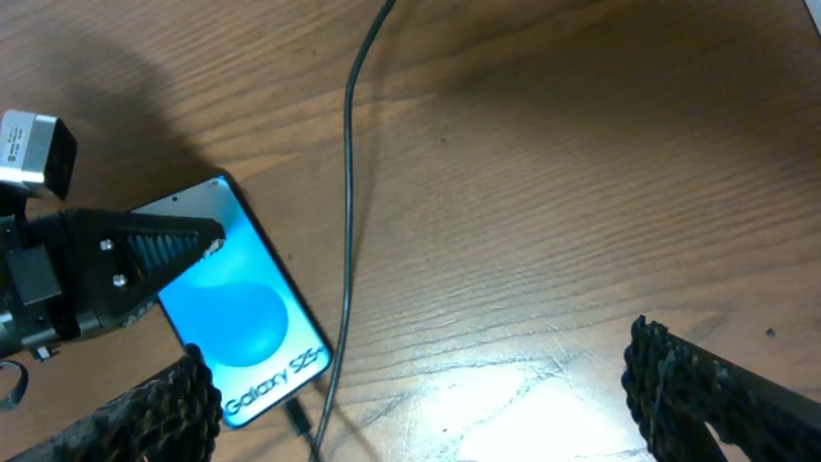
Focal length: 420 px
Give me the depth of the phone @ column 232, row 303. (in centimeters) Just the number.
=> 28.6
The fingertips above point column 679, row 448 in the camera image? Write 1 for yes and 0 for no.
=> 1
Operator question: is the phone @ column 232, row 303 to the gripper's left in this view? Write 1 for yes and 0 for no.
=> 1
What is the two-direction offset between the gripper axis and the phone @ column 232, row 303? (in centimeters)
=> 12.1 left, 9.4 down
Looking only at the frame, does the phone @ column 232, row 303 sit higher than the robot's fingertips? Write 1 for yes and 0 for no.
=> 1
